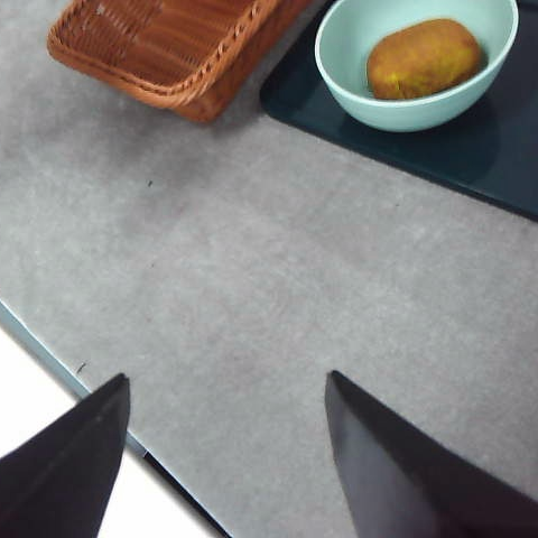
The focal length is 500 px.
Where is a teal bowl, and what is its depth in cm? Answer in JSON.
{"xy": [354, 25], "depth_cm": 35.9}
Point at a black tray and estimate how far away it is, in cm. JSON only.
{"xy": [506, 151], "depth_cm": 32.4}
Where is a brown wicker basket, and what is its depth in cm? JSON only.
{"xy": [179, 55], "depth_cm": 46.3}
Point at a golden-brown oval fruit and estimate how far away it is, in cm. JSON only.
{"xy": [421, 61], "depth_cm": 31.8}
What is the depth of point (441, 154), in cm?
33.8
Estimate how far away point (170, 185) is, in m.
0.412
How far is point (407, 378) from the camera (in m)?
0.291
